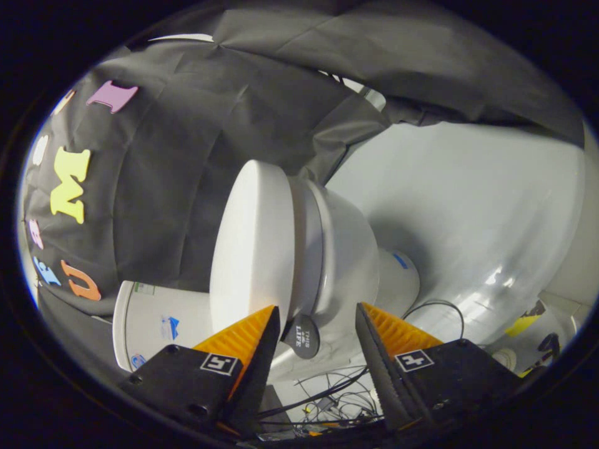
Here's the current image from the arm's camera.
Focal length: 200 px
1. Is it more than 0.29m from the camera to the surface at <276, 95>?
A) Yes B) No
A) Yes
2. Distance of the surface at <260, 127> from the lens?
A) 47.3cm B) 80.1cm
B) 80.1cm
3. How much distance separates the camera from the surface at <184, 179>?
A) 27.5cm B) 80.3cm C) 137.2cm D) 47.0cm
B) 80.3cm
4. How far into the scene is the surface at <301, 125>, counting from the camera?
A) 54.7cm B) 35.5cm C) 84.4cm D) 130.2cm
C) 84.4cm
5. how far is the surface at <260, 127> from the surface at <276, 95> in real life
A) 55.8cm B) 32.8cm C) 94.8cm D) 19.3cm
D) 19.3cm
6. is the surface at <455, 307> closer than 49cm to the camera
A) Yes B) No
A) Yes
